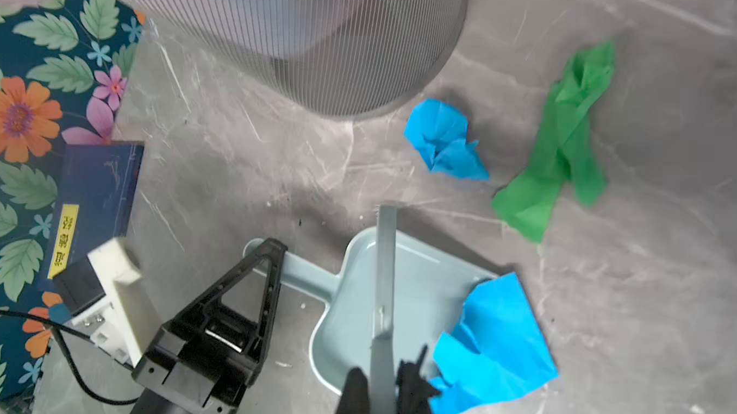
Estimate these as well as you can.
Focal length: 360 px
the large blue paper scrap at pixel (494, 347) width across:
7.7 cm.
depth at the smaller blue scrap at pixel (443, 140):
30.7 cm.
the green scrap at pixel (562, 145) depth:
24.9 cm.
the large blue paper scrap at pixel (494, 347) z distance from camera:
26.0 cm.
